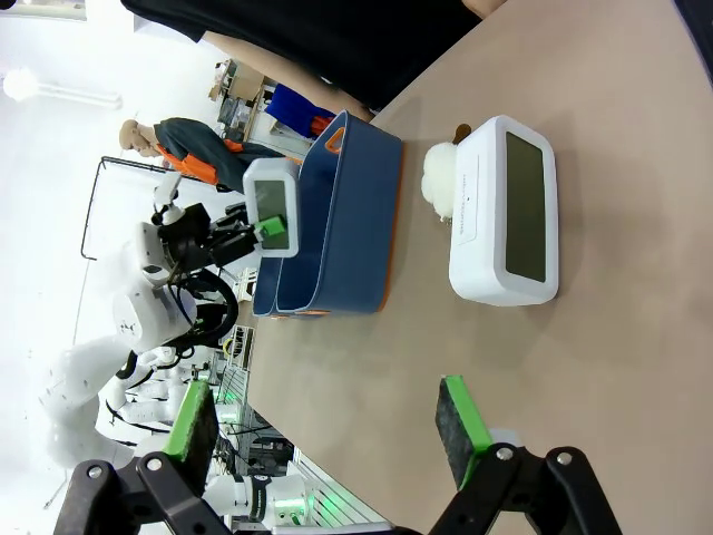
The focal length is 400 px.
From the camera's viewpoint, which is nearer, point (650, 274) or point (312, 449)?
point (650, 274)

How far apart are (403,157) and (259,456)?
210.2 centimetres

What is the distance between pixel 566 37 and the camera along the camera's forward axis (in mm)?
294

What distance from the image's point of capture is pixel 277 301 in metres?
0.638

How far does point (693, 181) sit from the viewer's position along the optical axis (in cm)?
18.3

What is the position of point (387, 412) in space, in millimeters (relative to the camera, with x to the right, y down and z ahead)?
(35, 162, 455)

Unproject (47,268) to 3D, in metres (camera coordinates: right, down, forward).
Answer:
(-3.039, -0.072, 3.128)

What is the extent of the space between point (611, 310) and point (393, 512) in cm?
31.5

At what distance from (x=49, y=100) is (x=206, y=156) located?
10.732 ft

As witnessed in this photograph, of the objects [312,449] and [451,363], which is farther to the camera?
[312,449]

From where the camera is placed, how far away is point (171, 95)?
372.3 cm

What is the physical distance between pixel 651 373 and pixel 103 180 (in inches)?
166.97

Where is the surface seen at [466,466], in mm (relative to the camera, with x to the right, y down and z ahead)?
(31, 54, 103)

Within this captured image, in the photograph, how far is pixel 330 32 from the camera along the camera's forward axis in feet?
1.986

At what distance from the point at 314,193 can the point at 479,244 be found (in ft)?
1.517

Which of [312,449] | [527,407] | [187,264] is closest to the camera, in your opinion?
[527,407]

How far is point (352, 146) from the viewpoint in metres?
0.506

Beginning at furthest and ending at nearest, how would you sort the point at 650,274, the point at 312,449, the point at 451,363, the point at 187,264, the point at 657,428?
the point at 312,449
the point at 187,264
the point at 451,363
the point at 650,274
the point at 657,428

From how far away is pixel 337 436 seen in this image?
1.846 ft

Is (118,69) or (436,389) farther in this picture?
(118,69)

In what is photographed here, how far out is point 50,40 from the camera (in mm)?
2843

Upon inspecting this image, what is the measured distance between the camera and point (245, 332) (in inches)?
80.36

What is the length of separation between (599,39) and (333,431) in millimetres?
593
